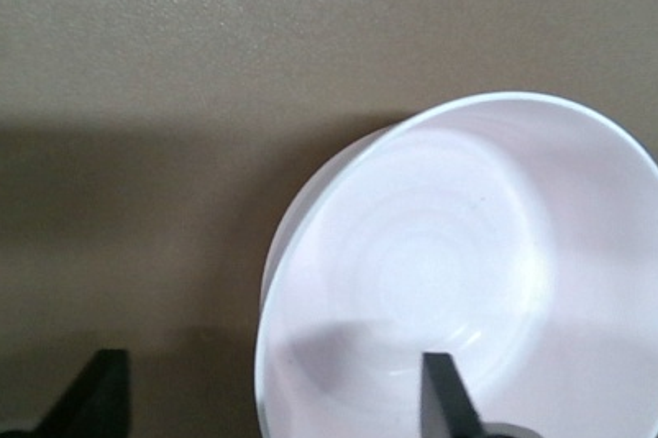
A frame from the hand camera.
Q: What is the remaining forward travel for the fingers to reach the white bowl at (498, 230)? I need it in inches.
A: About 1.5 inches.
Q: Which side of the fingers is the white bowl on, and how far over? I need it in inches.
A: Right by 2.7 inches.
